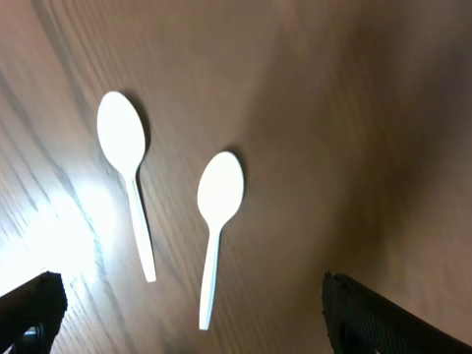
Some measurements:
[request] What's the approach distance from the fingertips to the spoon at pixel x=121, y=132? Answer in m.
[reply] 0.188m
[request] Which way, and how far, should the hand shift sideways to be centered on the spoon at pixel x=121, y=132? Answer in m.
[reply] Left by 0.058m
